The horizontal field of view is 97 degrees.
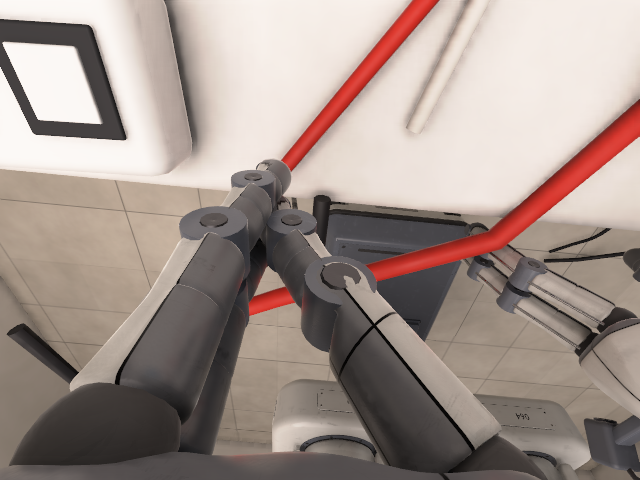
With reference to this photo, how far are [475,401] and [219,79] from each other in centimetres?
18.6

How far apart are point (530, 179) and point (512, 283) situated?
7.2cm

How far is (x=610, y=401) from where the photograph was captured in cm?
170.9

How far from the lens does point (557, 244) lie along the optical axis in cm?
111.4

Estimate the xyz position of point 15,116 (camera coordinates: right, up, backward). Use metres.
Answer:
(-0.145, 0.059, -0.135)

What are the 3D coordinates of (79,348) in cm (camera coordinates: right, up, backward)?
(-137.4, -62.0, -162.1)

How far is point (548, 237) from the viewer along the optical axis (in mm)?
1098

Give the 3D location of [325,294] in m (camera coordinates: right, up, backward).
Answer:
(0.001, -0.014, -0.072)

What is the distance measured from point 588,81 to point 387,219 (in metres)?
0.707

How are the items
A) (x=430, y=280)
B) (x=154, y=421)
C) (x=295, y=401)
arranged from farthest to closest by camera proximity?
(x=430, y=280) → (x=295, y=401) → (x=154, y=421)

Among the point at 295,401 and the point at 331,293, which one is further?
the point at 295,401

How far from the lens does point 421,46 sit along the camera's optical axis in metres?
0.151

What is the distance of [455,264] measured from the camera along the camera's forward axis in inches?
34.02

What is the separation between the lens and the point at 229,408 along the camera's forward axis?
1937mm

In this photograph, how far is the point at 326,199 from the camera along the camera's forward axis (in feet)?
0.644

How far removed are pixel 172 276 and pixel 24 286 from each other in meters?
1.911

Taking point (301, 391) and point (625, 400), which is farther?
point (301, 391)

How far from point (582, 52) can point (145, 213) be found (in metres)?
1.262

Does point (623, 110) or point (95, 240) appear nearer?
point (623, 110)

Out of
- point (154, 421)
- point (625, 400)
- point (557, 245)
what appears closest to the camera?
point (154, 421)

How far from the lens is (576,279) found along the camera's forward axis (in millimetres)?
1206

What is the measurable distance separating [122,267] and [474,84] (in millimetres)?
1488

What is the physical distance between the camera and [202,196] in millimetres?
1059
